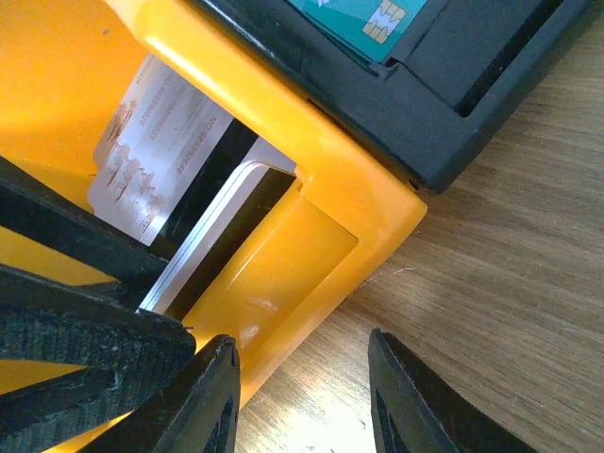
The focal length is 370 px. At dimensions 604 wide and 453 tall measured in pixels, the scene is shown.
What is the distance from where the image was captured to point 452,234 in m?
0.10

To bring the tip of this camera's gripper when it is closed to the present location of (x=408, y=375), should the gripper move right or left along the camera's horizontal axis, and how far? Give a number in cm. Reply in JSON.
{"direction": "right", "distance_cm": 1.9}

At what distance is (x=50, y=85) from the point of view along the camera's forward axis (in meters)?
0.16

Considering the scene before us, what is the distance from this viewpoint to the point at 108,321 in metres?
0.07

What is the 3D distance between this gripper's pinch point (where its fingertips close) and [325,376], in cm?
3.0

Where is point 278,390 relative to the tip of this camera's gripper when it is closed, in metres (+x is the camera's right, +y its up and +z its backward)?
(-0.009, -0.024, -0.033)

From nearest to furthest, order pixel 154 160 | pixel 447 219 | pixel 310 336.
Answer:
pixel 447 219
pixel 310 336
pixel 154 160

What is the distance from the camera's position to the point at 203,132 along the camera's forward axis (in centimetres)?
13.9

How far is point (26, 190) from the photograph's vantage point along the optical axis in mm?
82

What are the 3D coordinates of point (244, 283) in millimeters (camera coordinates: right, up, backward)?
(-14, -13, -87)

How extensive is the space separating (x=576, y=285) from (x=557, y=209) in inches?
0.74

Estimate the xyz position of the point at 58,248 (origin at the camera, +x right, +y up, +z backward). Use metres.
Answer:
(-0.059, -0.005, -0.088)

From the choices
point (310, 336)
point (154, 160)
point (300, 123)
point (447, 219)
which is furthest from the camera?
point (154, 160)

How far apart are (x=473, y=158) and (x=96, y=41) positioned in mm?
161

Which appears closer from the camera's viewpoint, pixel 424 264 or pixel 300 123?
pixel 300 123

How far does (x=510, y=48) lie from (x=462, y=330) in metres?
0.07

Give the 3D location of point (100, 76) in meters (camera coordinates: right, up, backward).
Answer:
(-0.092, 0.068, -0.165)

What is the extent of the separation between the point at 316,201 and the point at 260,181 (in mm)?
17

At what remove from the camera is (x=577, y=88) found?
3.62 inches

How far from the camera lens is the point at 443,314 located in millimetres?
103

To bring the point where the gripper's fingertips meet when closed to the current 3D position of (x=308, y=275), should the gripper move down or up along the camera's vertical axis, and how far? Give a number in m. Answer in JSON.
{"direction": "up", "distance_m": 0.022}

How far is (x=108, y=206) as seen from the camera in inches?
6.63

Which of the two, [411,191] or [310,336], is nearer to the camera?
[411,191]

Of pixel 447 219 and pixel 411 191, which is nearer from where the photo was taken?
pixel 411 191

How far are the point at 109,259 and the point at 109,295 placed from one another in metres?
0.01

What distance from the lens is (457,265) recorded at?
0.335ft

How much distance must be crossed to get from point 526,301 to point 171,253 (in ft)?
0.39
